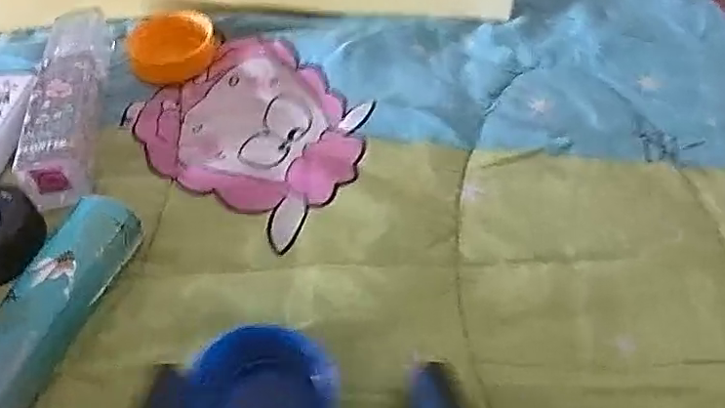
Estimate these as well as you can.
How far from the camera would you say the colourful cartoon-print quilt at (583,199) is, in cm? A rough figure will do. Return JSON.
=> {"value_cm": 16}
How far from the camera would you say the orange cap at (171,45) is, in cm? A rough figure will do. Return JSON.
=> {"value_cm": 20}
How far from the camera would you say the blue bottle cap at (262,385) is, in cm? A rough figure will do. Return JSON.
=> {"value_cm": 13}
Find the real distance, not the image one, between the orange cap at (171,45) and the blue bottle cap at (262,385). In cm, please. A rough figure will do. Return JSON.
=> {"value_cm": 13}
